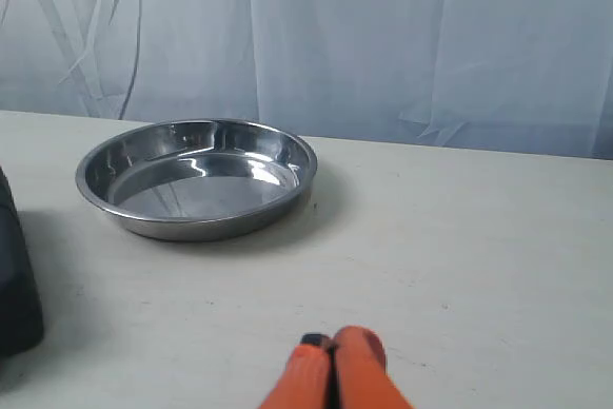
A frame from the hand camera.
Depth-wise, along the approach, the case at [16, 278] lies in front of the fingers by 20.9 cm.
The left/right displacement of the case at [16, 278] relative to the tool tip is 20.4 cm to the left.
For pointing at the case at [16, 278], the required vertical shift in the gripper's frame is down.
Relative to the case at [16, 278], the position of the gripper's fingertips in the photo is lower.
